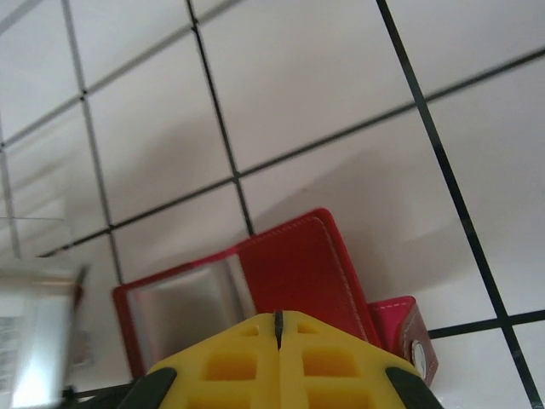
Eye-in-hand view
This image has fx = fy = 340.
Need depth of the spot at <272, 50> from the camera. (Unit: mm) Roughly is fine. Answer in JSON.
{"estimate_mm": 183}

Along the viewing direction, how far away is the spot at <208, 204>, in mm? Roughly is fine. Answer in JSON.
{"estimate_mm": 194}

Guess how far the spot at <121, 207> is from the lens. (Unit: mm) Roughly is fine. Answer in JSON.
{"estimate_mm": 220}

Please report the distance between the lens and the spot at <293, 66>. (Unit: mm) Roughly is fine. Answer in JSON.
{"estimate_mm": 178}

